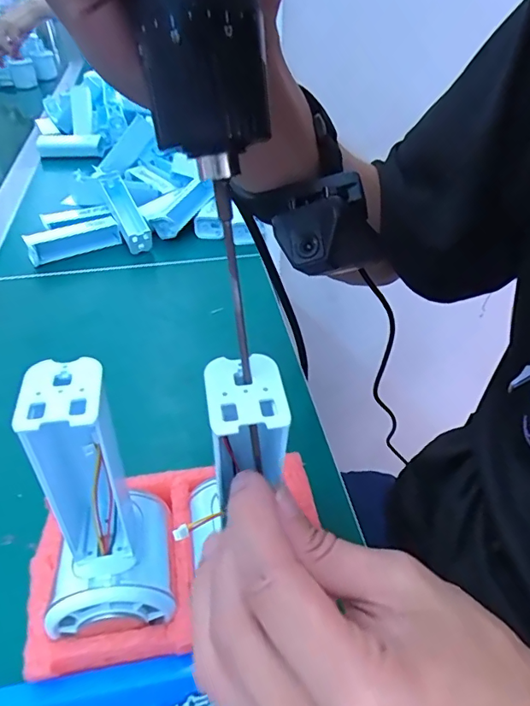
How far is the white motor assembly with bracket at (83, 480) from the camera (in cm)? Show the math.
Endpoints: (71, 361), (114, 621)
Physical size ~ 10.8 cm
Size in the image = sqrt((114 - 71)**2 + (621 - 361)**2) = 264 px
Focal length ~ 490 px
Distance from the camera = focal length * physical size / size in the image = 490 * 10.8 / 264 = 20.0 cm
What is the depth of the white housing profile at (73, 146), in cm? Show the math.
Endpoints: (36, 146), (102, 146)
Physical size ~ 11.1 cm
Size in the image = 102 - 36 = 66 px
Distance from the camera = focal length * physical size / size in the image = 490 * 11.1 / 66 = 82.4 cm
